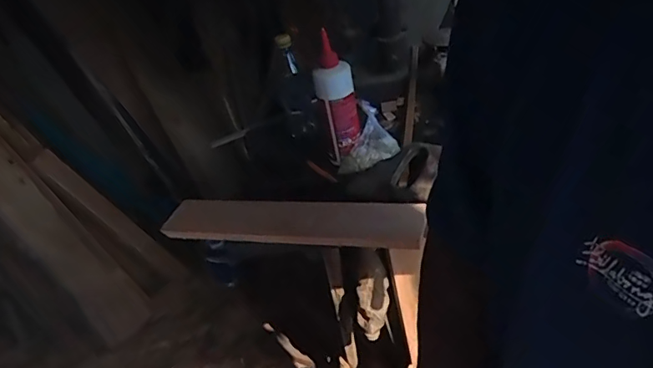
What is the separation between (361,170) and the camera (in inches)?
32.37

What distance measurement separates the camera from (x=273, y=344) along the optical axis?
5.187 ft

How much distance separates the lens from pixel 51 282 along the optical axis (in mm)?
1622

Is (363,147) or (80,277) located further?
(80,277)

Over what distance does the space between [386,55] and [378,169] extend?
21.7 centimetres

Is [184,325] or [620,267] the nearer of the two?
[620,267]

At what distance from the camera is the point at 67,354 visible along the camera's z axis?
5.384 feet

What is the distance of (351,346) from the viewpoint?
4.036 ft

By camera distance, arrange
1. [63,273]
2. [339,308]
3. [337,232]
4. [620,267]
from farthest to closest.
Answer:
[63,273] → [339,308] → [337,232] → [620,267]

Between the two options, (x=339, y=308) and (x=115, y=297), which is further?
(x=115, y=297)

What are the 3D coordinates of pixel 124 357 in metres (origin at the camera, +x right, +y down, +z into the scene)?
(-0.710, 0.610, 1.671)

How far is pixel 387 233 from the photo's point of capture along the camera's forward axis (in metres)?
0.695

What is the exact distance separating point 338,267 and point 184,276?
1068 millimetres

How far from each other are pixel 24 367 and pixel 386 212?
150.6 centimetres

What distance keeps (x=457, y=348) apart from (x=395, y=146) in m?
0.522

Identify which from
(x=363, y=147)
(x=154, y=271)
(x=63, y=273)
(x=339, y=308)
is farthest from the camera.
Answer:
(x=154, y=271)

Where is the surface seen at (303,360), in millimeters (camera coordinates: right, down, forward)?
(-75, 573, 1541)

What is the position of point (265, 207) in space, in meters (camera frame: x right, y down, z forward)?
(-0.103, 0.038, 0.795)

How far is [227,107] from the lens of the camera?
2.394 m

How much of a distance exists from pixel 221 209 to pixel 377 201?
27.3cm

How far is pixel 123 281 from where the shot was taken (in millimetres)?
1788

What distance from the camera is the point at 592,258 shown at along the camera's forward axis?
0.702 feet

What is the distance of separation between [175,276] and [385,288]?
3.812 feet
